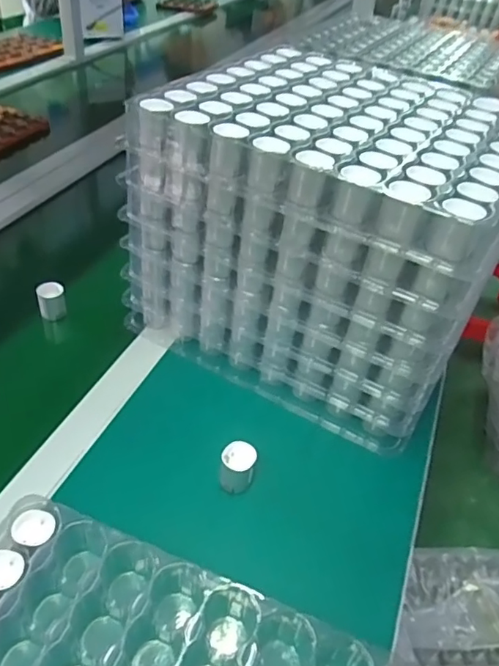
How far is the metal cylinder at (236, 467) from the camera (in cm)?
49.1
